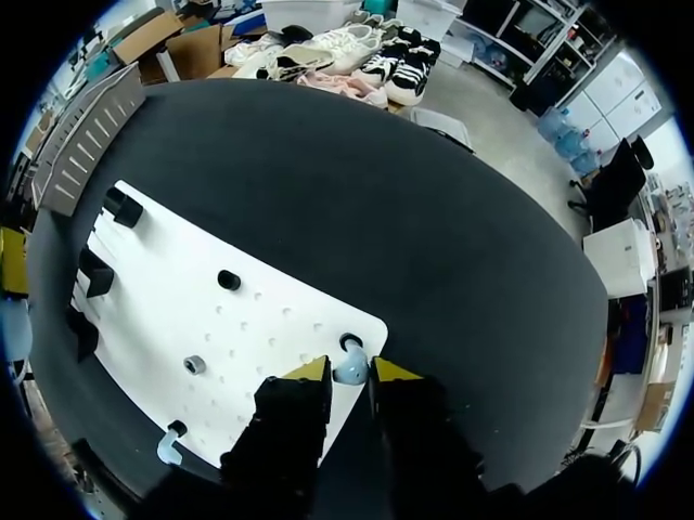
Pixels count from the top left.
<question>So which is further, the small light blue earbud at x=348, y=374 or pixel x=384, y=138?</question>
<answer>pixel x=384, y=138</answer>
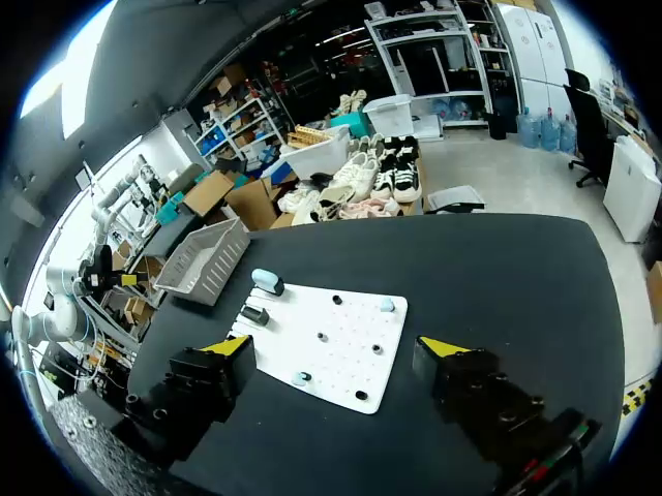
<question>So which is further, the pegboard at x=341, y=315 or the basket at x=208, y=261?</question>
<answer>basket</answer>
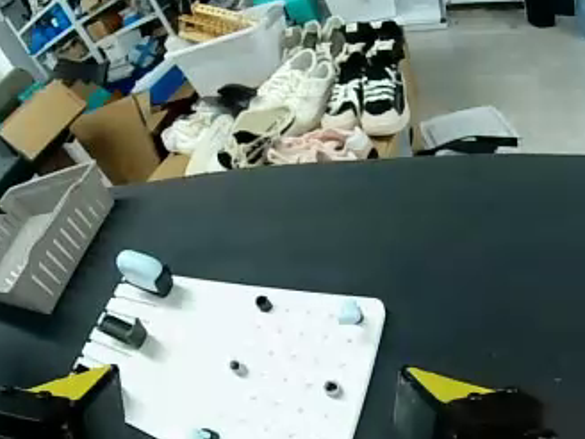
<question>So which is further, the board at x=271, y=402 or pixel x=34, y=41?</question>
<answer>pixel x=34, y=41</answer>
